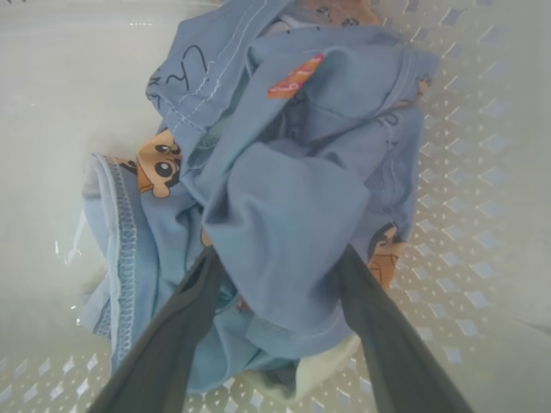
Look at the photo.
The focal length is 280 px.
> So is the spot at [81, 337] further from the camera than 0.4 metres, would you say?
no
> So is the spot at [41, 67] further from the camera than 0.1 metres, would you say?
yes
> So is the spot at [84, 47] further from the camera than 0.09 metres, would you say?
yes
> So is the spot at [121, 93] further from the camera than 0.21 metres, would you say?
no
